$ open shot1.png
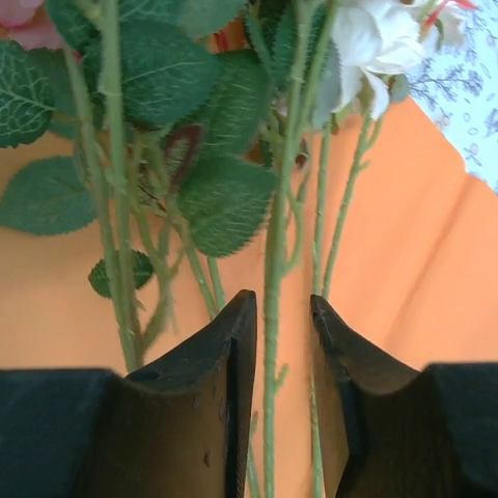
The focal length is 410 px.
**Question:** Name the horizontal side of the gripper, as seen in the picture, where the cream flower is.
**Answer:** Right

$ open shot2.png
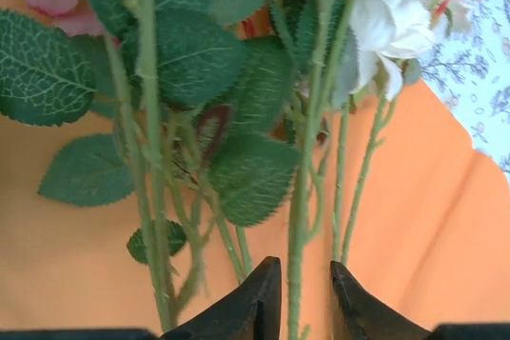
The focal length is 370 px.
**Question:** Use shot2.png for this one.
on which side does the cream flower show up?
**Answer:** Right

